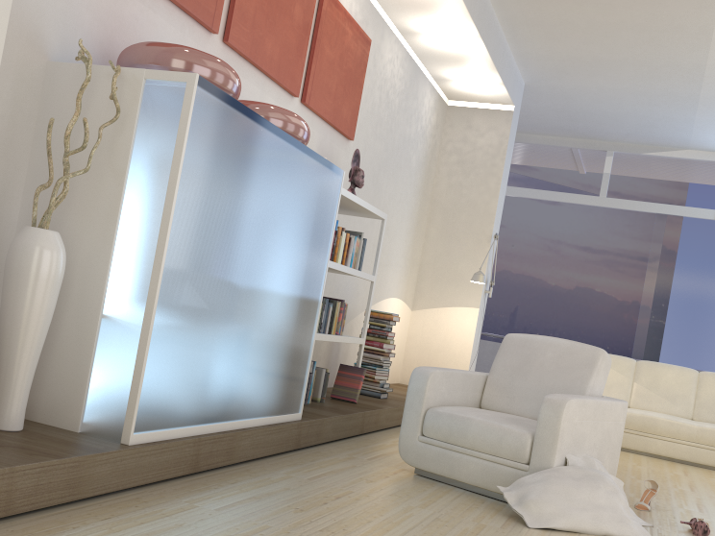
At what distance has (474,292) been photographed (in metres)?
8.87

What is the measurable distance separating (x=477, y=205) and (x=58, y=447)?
664cm

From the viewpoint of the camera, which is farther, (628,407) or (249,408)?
(628,407)

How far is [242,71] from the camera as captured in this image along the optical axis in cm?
489

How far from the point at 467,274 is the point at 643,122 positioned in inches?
117

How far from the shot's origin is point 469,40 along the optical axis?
23.8ft

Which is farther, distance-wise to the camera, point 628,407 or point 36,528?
point 628,407

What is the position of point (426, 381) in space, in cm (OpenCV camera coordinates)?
(37, 61, 456)

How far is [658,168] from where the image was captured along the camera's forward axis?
11.7m

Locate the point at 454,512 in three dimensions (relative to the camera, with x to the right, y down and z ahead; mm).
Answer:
(426, 1079, 3734)

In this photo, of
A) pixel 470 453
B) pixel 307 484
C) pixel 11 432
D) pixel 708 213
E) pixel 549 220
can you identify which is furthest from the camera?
pixel 549 220

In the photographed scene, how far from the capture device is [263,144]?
12.3 ft

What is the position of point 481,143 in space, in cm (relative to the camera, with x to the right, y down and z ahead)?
(131, -131, 903)

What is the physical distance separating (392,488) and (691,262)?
7843mm

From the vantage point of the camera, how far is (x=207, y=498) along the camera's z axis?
10.5 feet

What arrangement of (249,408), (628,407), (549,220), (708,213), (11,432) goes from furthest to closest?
(549,220), (708,213), (628,407), (249,408), (11,432)

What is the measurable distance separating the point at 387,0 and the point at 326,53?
111 centimetres

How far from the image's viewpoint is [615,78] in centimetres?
862

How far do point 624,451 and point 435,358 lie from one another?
2.14 meters

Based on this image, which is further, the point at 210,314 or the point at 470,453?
the point at 470,453

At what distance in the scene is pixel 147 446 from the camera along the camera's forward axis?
3154mm

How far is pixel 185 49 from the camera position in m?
3.45

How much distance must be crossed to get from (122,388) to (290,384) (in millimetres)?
1432
